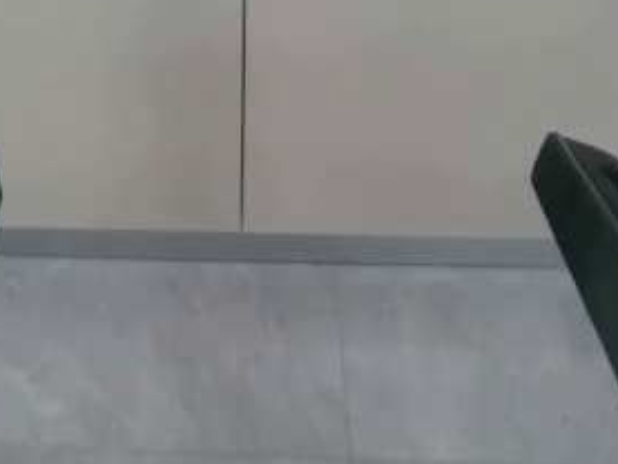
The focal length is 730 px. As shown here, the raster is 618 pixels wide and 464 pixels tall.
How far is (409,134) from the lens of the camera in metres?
0.779

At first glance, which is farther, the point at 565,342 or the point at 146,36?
the point at 565,342

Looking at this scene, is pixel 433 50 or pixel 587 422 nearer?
pixel 433 50

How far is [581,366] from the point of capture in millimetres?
917

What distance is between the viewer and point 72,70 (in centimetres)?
68.7

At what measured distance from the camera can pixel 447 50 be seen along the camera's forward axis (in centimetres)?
69.9

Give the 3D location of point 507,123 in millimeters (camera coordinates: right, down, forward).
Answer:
(202, -113, 773)

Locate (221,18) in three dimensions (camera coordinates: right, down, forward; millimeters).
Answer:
(-82, -198, 656)

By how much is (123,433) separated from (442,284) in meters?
0.460

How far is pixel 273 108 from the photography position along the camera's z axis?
0.740 m

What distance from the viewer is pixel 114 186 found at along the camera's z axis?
81.2 centimetres

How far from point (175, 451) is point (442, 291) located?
411 mm

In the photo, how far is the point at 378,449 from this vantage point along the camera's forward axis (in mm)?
816

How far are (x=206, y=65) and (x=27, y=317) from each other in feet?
1.429

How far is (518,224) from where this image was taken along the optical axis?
0.893m

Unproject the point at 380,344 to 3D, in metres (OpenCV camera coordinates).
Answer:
(0.084, 0.138, 0.920)

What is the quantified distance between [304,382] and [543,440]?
0.269m

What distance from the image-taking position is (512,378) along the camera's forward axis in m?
0.896

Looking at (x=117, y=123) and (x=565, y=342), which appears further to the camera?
(x=565, y=342)

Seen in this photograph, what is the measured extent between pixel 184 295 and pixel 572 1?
0.572 m

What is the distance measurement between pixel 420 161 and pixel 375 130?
7.0 centimetres
